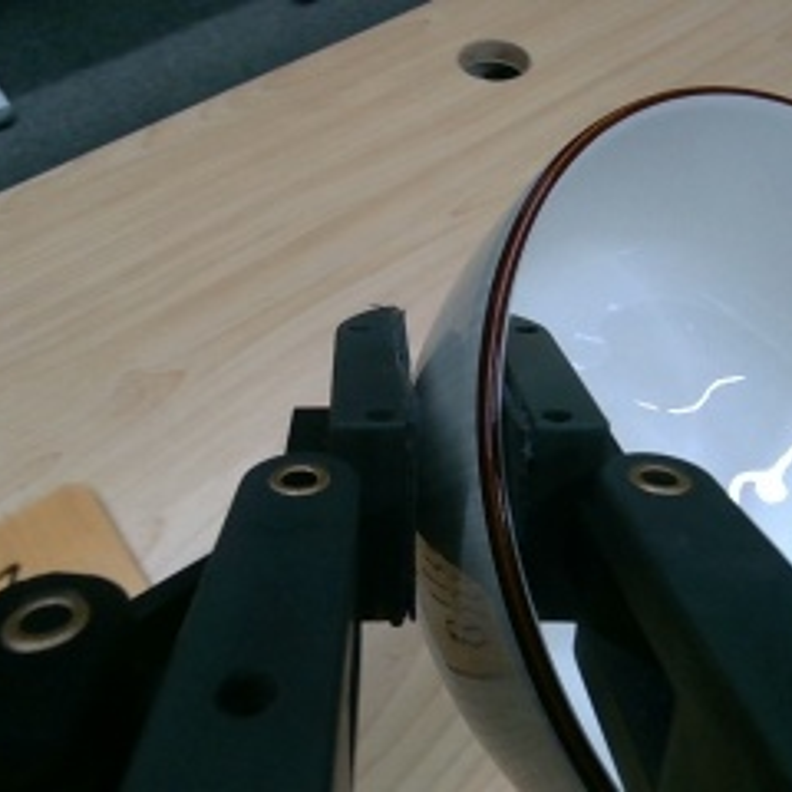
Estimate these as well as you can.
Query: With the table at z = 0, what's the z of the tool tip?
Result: about 19.9 centimetres
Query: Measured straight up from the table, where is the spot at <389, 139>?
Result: about 0.0 centimetres
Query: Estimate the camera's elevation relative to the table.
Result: about 28.6 centimetres
